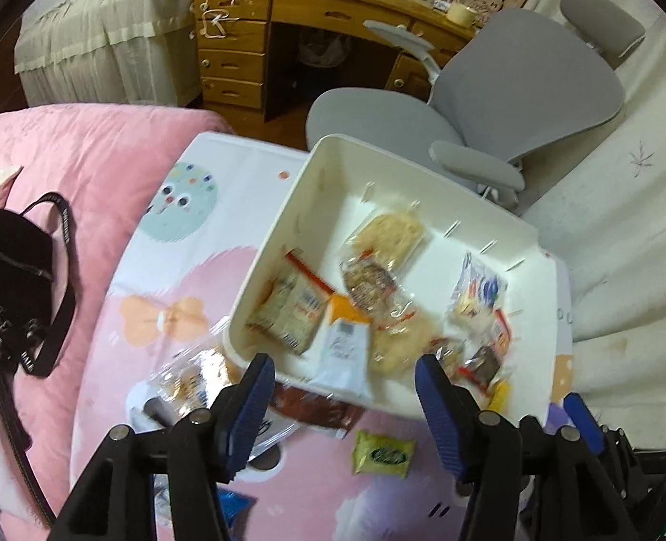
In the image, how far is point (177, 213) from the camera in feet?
1.05

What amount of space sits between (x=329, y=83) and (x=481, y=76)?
0.95 metres

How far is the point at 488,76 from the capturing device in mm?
554

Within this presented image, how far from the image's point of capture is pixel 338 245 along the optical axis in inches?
13.24

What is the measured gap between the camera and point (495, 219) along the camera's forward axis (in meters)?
0.31

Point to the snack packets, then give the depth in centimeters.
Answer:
(371, 287), 28.9 centimeters

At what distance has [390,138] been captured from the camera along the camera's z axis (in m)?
0.70

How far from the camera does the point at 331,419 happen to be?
0.25m

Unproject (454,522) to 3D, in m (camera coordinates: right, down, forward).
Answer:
(0.144, 0.300, 0.229)

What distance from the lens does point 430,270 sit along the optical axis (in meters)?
0.35

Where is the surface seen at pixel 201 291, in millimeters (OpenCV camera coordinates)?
(-140, 22, 291)

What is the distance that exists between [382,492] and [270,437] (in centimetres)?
14.0

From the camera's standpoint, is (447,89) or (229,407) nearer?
(229,407)

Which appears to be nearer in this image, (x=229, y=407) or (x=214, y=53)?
(x=229, y=407)

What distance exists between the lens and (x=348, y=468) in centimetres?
24.7

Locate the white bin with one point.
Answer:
(290, 230)

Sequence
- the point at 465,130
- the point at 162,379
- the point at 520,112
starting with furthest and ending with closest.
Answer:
the point at 465,130 → the point at 520,112 → the point at 162,379

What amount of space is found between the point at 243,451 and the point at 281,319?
0.609 ft

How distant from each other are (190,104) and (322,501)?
1619 millimetres
